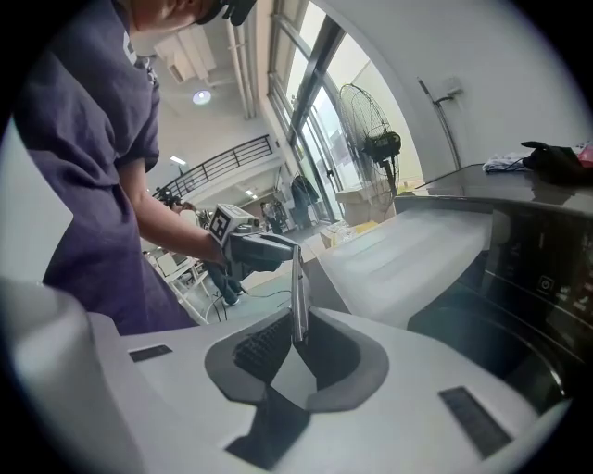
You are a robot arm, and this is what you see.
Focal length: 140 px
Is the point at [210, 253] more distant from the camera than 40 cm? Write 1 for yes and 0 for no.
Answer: 0
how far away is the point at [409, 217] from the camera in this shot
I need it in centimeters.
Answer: 24
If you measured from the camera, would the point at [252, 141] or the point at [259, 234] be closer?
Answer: point at [259, 234]
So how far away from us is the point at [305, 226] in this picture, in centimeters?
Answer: 445
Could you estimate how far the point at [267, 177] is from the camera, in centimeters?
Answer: 503
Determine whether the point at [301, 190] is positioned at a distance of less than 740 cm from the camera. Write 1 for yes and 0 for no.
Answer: 1
